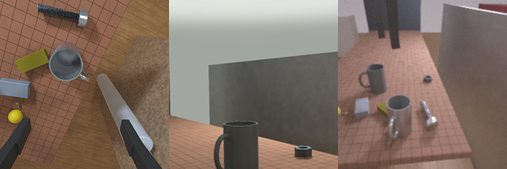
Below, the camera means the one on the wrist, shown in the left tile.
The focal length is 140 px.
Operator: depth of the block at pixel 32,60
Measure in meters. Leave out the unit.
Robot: 0.360
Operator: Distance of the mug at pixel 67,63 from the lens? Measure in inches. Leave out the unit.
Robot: 15.2
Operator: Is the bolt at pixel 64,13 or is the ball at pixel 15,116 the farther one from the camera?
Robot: ball
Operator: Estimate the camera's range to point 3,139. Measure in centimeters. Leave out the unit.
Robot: 47.0
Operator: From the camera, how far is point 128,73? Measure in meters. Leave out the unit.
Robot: 0.951
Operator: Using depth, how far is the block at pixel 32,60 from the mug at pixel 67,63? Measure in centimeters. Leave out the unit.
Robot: 9.0
